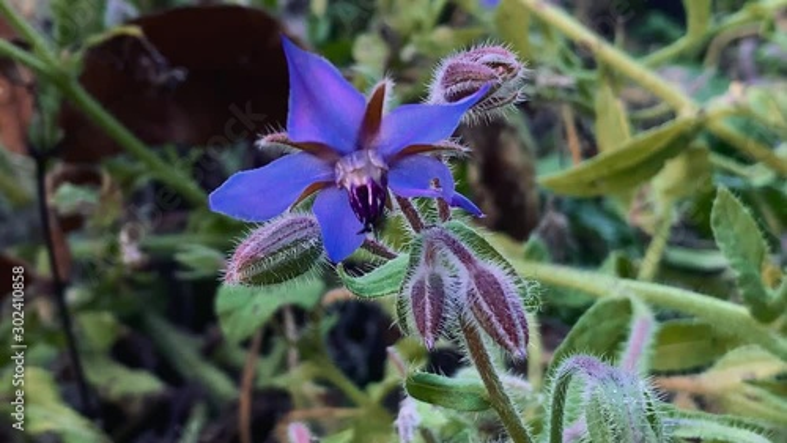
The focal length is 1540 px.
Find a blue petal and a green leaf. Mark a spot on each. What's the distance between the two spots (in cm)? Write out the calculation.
Blue petal: at (269, 186), depth ≈ 12.9 cm
Green leaf: at (625, 163), depth ≈ 20.1 cm
Gap in the image plane ≈ 4.1 cm
Depth gap = 20.1 - 12.9 = 7.2 cm
Straight-line distance = √(gap in the image plane² + depth gap²) = √(4.1² + 7.2²) = 8.3 cm
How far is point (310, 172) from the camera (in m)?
0.13
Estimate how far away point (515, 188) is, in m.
0.24
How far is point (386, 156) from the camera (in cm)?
13.2
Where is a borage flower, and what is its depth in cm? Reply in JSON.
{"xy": [348, 155], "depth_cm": 13.3}
